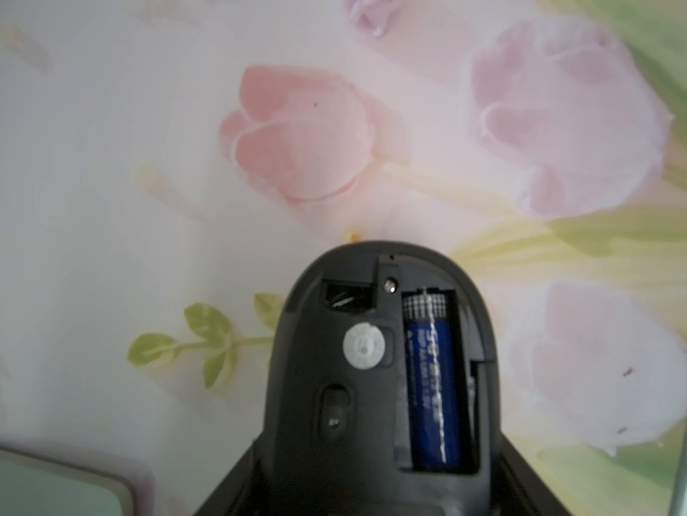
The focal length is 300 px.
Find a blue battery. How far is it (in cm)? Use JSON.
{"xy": [434, 410], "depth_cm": 7.1}
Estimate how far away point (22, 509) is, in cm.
13.7
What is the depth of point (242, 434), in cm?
13.0
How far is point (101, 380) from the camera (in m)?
0.14
